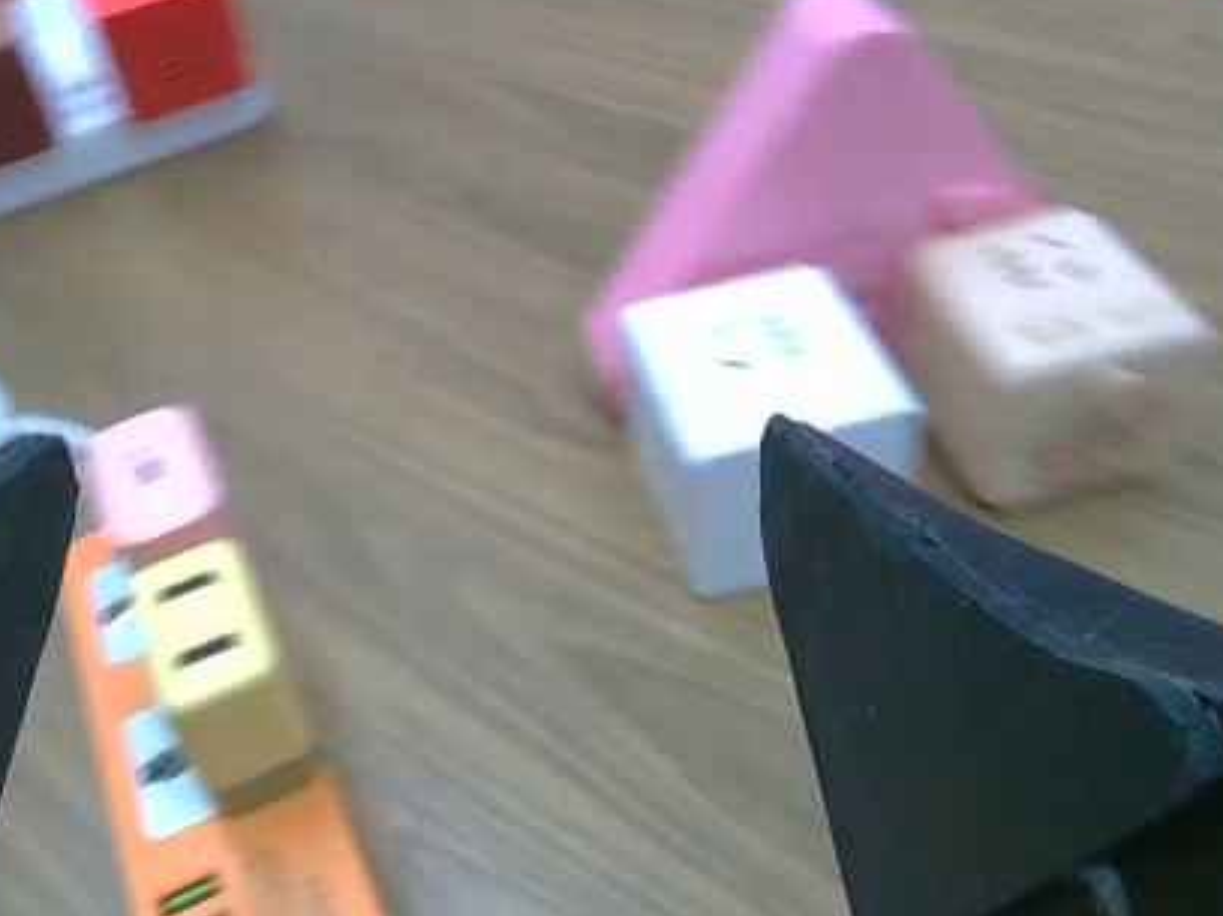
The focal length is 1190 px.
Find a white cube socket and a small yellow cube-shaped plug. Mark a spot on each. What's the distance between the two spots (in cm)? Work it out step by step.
White cube socket: at (1053, 349), depth ≈ 29.5 cm
Small yellow cube-shaped plug: at (223, 686), depth ≈ 23.3 cm
Difference in the image plane ≈ 20.5 cm
Depth difference = 29.5 − 23.3 = 6.2 cm
Total distance = √(difference in the image plane² + depth difference²) = √(20.5² + 6.2²) = 21.4 cm
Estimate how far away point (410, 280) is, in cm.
42.3
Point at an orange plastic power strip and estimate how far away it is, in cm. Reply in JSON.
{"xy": [256, 914], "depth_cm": 23.7}
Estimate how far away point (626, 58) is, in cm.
51.1
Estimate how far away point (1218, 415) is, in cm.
33.1
